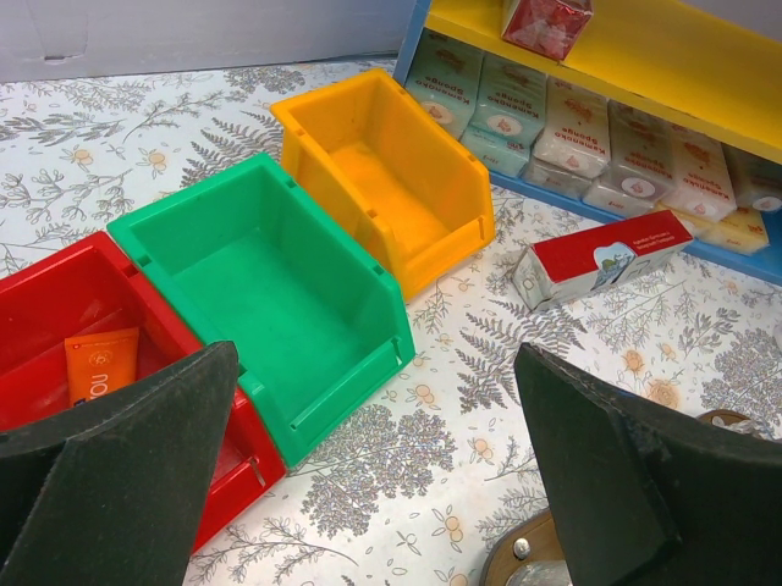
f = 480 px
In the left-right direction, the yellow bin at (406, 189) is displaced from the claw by 2.4 centimetres right.
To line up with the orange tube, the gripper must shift left.
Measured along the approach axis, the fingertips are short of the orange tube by 8.5 centimetres.
